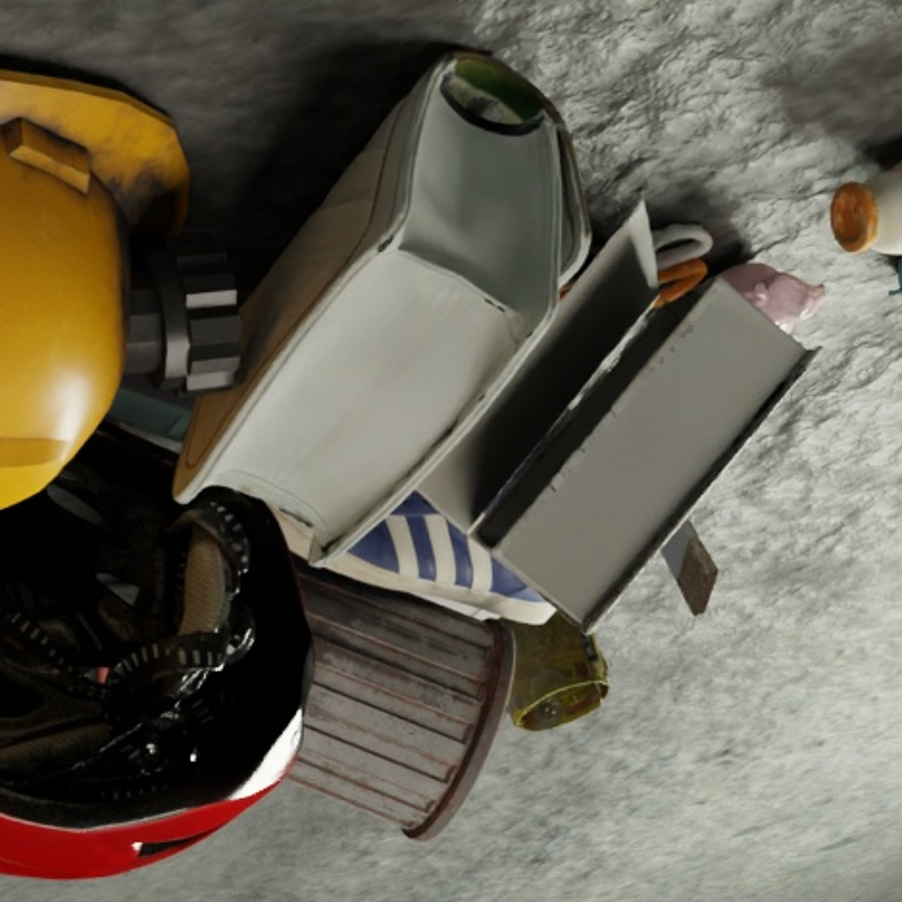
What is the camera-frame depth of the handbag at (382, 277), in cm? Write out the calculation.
Edges: (509, 65), (184, 498)
True size parallel to the image plane ≈ 23.2 cm
Apparent size = √((509 − 184)² + (498 − 65)²) = 541 px
Focal length ≈ 1760 px
Depth = focal length × true size / apparent size = 1760 × 23.2 / 541 = 75.5 cm
